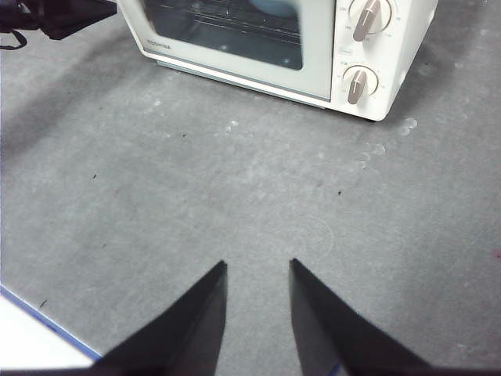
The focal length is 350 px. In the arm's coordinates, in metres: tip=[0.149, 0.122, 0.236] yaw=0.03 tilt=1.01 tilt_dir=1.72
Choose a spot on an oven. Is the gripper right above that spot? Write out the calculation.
Oven: pixel (313, 47)
Where the gripper would land: (304, 374)
Gap right in the image ≈ 0.039 m
Gap up in the image ≈ 0.285 m
Image right, in the arm's axes = (cos(yaw), sin(yaw)) = (cos(0.03), sin(0.03)) = (1.000, 0.030)
Image up, in the arm's axes = (-sin(yaw), cos(yaw)) = (-0.030, 1.000)
Move = gap right × image right + gap up × image up = 0.039 × (1.000, 0.030) + 0.285 × (-0.030, 1.000) = (0.030, 0.286) m
New position = tip + move = (0.149, 0.122) + (0.030, 0.286) = (0.179, 0.408) m
Length of the move = √(0.030² + 0.286²) = 0.288 m
Lined up (within 0.02 m)? 0.288 ≥ 0.02, so no
